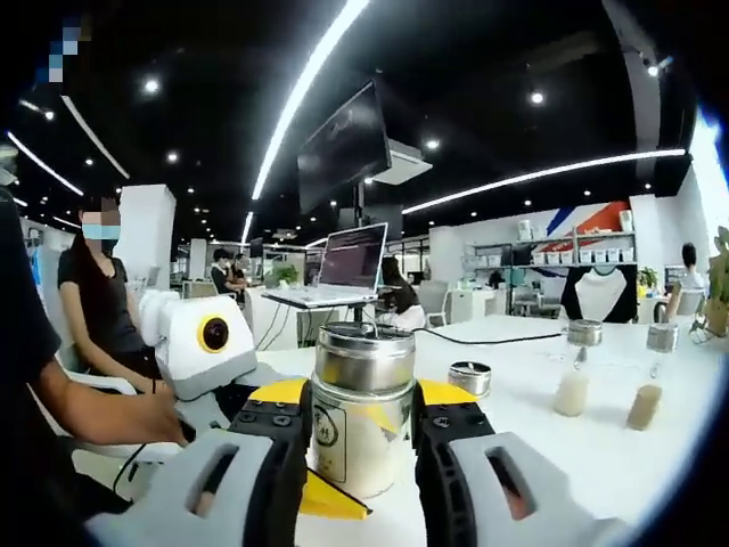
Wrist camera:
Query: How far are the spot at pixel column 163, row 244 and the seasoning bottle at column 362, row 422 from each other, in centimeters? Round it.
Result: 515 centimeters
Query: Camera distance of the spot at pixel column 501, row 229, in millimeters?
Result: 4844 millimeters
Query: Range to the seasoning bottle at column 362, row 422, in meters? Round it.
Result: 0.08 meters
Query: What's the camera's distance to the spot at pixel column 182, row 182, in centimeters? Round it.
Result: 376 centimeters
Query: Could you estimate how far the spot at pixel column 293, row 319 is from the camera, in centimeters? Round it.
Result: 187 centimeters
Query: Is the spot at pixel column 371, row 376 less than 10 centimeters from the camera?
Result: yep
